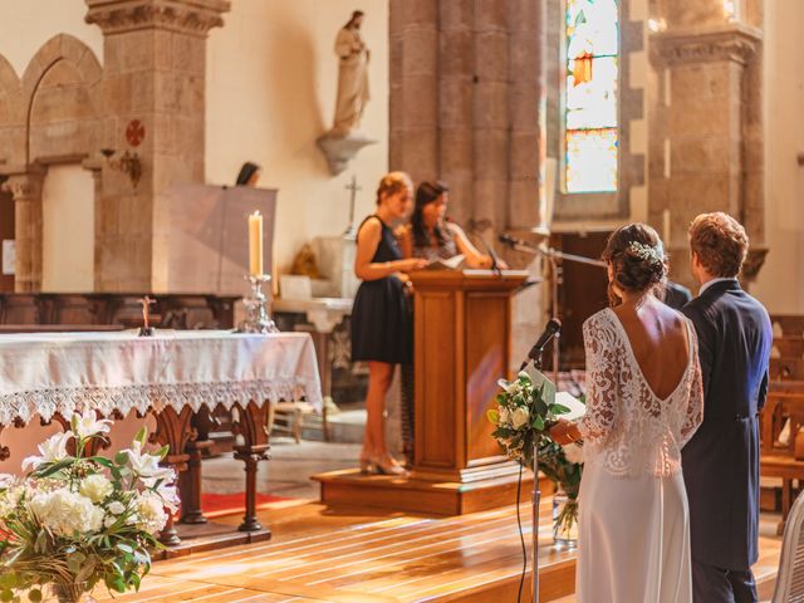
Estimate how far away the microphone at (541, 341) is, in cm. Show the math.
Edges: (555, 318), (522, 370)
Actual size across the line of sight ≈ 18.4 cm
Size in the image = √((555 − 522)² + (370 − 318)²) = 62 px
Focal length ≈ 1470 px
Depth = focal length × actual size / size in the image = 1470 × 18.4 / 62 = 436.3 cm
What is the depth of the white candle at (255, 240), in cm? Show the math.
Edges: (255, 210), (256, 277)
Actual size across the line of sight ≈ 30.3 cm
Size in the image = √((256 − 255)² + (277 − 210)²) = 67 px
Depth = focal length × actual size / size in the image = 1470 × 30.3 / 67 = 664.8 cm
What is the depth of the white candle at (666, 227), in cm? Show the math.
Edges: (666, 209), (666, 245)
Actual size across the line of sight ≈ 38.1 cm
Size in the image = 245 − 209 = 36 px
Depth = focal length × actual size / size in the image = 1470 × 38.1 / 36 = 1555.8 cm
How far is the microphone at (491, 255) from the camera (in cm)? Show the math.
Edges: (482, 237), (497, 273)
Actual size across the line of sight ≈ 20.5 cm
Size in the image = √((497 − 482)² + (273 − 237)²) = 39 px
Depth = focal length × actual size / size in the image = 1470 × 20.5 / 39 = 772.7 cm
